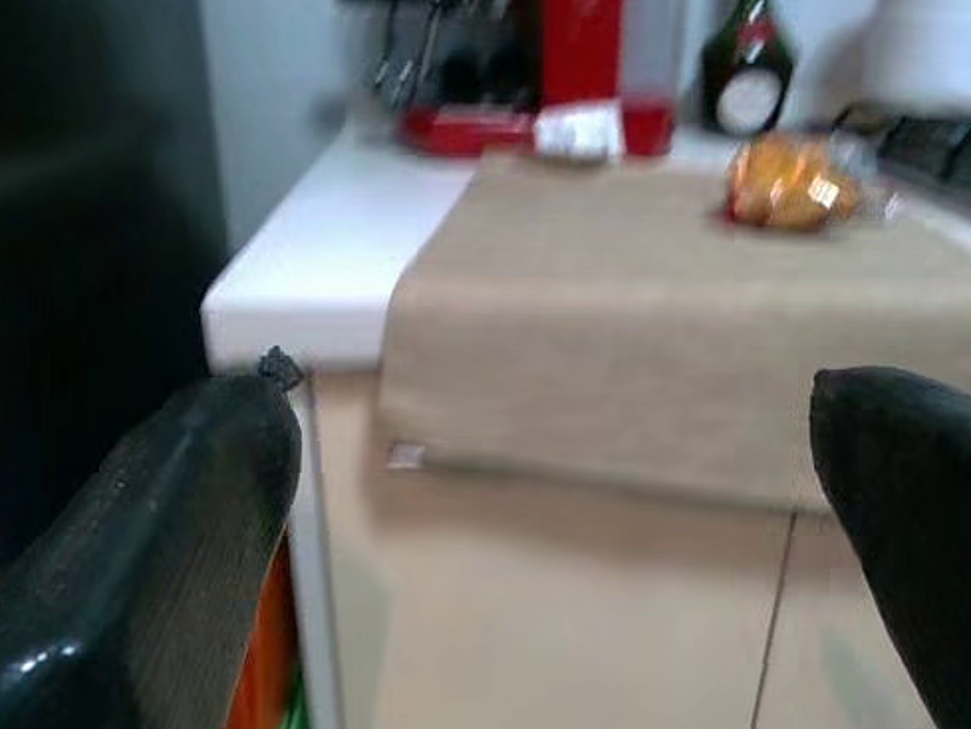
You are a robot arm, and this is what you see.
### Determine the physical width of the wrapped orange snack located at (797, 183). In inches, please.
Something like 3.2 in.

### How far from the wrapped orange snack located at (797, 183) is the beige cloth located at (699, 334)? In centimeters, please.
My estimate is 14.0 cm.

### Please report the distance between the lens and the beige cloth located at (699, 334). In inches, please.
Approximately 16.3 in.

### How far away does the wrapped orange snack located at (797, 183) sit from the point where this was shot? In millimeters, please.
Somewhere near 487 mm.

